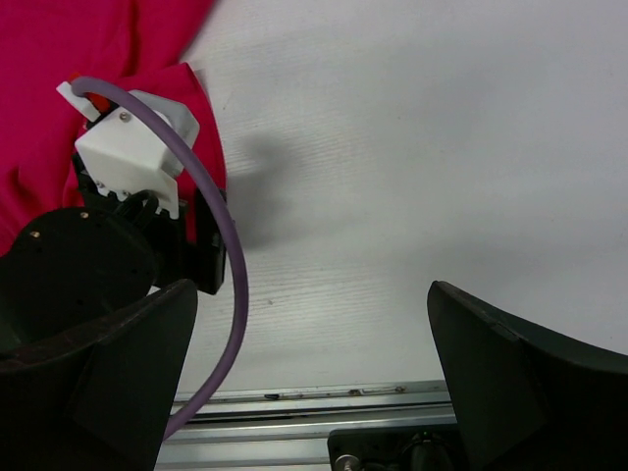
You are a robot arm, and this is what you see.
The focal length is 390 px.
Seen from the camera, the point at (26, 304) lies at a depth of 14.9 cm.
The point at (386, 331) lies at a distance from the point at (373, 160) of about 16.3 cm.
The point at (597, 327) appears at a camera distance of 34.2 cm.
Of the pair the point at (33, 90) and the point at (423, 91), the one farther out is the point at (33, 90).
From the lens, the point at (373, 160) is about 35.4 cm away.
Measured from the camera, the point at (71, 23) is 38.0 cm away.
Looking through the camera, the point at (386, 331) is about 37.2 cm away.
